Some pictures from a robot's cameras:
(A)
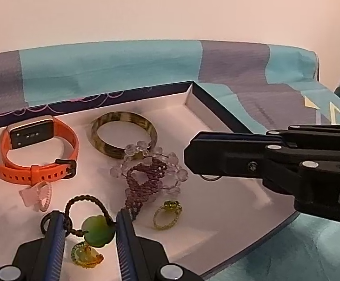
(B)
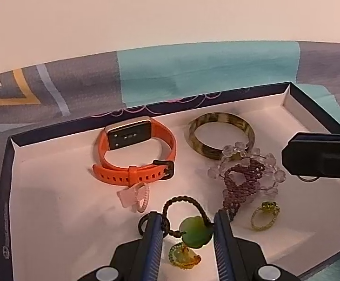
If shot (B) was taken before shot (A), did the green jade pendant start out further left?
no
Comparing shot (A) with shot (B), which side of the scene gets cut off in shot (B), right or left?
right
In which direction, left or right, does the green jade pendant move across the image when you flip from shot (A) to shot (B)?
right
